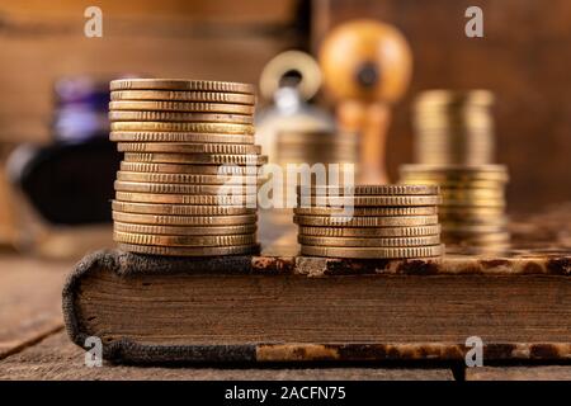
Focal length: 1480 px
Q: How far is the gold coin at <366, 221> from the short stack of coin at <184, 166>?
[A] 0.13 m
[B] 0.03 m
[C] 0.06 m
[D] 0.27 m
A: [B]
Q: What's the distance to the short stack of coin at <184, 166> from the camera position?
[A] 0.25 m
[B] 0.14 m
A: [A]
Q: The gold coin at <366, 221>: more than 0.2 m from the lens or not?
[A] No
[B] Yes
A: [B]
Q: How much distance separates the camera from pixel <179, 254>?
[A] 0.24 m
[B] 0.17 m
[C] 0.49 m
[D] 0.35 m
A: [A]
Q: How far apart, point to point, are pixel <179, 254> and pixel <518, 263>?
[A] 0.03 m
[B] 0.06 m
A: [B]
